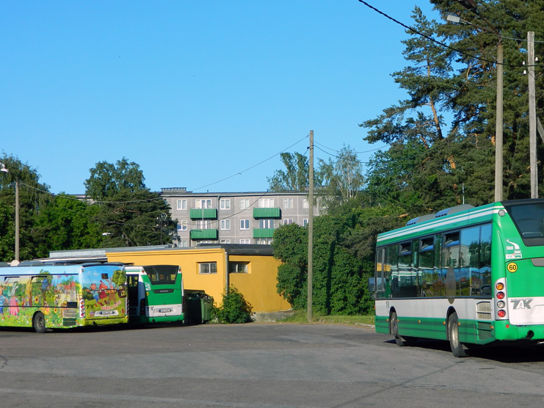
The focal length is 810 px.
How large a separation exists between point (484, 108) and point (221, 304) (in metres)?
17.4

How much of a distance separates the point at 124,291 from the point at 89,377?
1925cm

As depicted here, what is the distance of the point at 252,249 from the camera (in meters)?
46.3

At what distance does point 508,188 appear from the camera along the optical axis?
3348 centimetres

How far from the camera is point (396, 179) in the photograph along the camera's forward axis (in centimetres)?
5000

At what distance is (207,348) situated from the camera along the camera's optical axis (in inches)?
855

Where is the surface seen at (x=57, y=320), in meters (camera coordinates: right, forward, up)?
(-8.69, 33.22, -4.73)

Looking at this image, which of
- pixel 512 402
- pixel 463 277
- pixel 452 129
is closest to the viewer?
pixel 512 402

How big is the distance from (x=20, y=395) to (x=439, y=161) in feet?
115

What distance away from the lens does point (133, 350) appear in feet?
71.7

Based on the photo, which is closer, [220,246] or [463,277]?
[463,277]

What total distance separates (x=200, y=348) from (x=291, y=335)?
255 inches

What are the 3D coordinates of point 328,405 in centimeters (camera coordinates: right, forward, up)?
(76, 1081, -270)

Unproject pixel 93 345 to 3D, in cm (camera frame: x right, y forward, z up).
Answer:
(-534, 2448, -424)

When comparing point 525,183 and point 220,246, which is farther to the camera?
point 220,246

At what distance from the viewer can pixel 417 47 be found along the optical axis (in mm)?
48641

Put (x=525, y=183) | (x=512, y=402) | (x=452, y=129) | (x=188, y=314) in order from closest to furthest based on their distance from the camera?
1. (x=512, y=402)
2. (x=525, y=183)
3. (x=188, y=314)
4. (x=452, y=129)

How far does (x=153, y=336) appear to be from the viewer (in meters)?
29.2

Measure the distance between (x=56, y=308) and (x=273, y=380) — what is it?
69.8 feet

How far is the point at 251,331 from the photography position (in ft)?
104

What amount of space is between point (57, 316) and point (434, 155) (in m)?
22.7

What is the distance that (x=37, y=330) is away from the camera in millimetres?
34523

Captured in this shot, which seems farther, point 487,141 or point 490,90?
point 487,141
